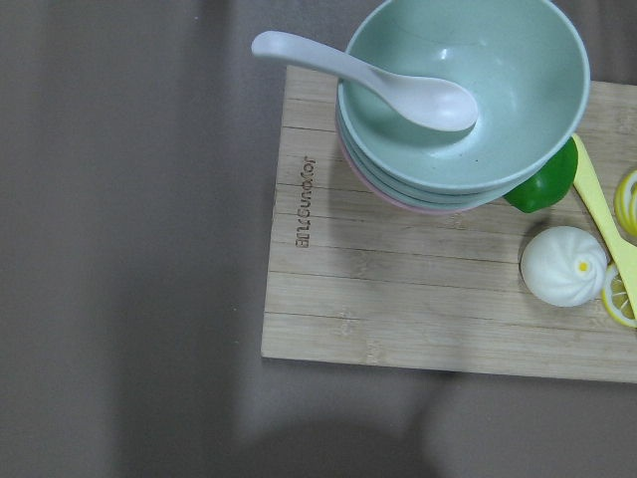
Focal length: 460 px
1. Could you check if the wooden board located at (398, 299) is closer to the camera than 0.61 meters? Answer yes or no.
Yes
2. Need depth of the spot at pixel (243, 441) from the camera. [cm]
34.8
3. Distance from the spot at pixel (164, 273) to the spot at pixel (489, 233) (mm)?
255
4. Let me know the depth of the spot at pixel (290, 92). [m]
0.360
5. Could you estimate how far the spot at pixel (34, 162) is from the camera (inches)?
14.1
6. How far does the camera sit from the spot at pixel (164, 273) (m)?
0.356
